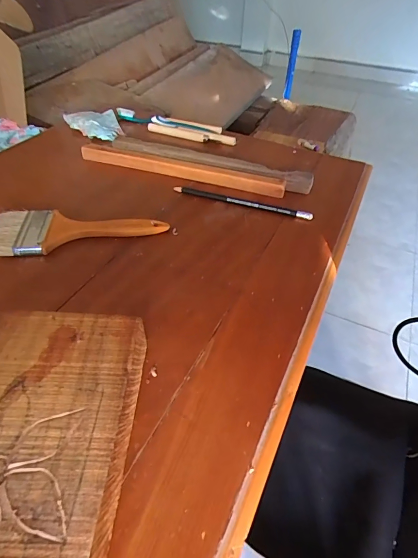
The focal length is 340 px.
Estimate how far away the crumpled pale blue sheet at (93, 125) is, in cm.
57.6
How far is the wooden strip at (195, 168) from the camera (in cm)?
47.4
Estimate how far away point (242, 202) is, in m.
0.423
